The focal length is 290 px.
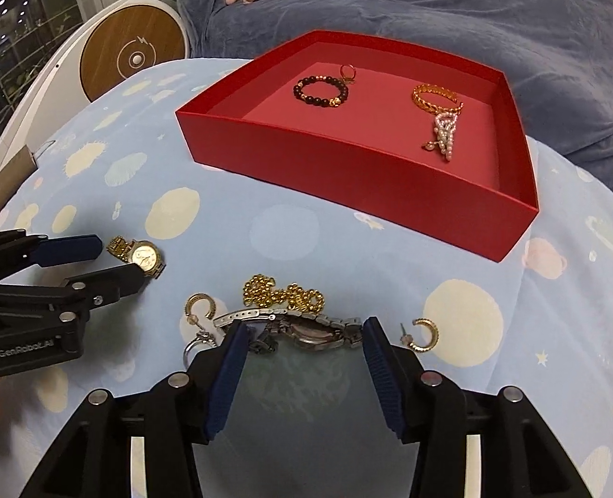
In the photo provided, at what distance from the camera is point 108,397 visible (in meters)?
0.060

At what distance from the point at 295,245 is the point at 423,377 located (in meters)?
0.109

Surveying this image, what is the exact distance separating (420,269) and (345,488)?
4.75 inches

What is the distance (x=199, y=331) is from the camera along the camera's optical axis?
0.459ft

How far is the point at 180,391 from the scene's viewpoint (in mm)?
69

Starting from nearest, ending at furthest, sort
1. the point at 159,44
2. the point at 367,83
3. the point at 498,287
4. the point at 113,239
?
the point at 498,287, the point at 113,239, the point at 367,83, the point at 159,44

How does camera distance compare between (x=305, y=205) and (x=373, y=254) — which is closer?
(x=373, y=254)

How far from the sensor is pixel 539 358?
11.4 centimetres

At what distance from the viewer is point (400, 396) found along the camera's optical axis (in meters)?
0.073

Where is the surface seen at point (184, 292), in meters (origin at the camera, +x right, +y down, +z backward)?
(-0.070, 0.025, -0.154)

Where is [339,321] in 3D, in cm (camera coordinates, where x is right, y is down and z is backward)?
(1.6, 3.5, -13.5)

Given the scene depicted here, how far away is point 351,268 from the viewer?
15.7 centimetres

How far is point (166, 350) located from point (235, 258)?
0.067 meters

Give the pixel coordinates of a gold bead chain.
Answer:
(283, 296)

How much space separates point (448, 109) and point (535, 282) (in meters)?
0.185

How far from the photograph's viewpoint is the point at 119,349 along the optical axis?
0.134 meters

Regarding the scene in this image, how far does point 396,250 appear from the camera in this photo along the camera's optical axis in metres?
0.160

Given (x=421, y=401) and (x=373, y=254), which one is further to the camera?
(x=373, y=254)

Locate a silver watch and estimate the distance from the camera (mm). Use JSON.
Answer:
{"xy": [302, 335], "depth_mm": 131}
